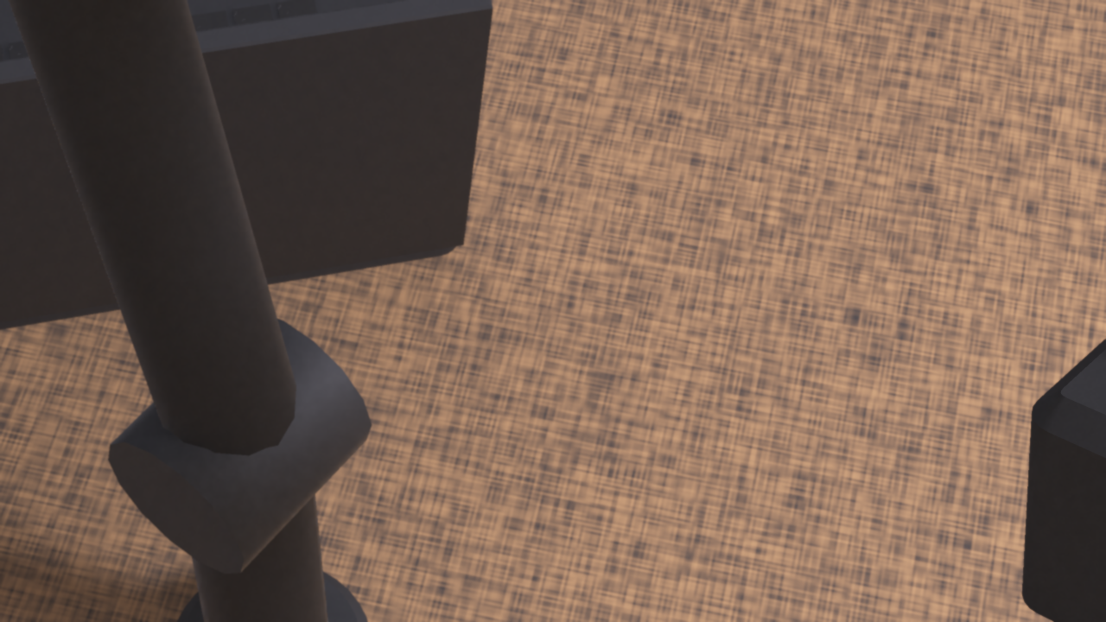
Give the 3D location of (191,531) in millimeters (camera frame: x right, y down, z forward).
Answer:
(-109, 67, 758)

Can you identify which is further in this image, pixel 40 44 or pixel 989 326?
pixel 989 326

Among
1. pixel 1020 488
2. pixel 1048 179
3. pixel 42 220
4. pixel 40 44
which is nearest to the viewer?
pixel 40 44

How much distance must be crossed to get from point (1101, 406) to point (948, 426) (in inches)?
21.35

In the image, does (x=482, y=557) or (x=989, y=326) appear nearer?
(x=482, y=557)

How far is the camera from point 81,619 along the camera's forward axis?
92.7 cm

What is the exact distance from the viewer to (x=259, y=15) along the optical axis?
3.512 feet

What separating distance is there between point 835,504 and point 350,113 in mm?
246

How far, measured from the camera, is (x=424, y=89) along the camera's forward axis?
2.847 feet

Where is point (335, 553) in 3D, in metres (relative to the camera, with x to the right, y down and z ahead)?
(-0.082, 0.091, 0.945)

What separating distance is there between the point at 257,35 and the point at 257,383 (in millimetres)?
142

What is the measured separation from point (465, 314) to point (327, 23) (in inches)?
8.59

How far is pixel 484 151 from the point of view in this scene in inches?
41.36

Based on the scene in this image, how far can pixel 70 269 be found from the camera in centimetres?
95.2

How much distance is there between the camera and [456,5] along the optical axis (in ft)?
2.685

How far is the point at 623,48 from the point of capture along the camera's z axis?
1.083 metres

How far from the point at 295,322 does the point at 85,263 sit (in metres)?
0.093

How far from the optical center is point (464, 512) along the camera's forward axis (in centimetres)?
95.6

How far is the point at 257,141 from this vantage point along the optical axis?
879 mm

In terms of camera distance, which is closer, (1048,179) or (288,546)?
(288,546)

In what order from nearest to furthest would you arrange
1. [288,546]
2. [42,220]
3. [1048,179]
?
[288,546], [42,220], [1048,179]

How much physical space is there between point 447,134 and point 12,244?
6.48 inches

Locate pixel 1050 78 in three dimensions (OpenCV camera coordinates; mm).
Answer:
(214, -100, 1081)
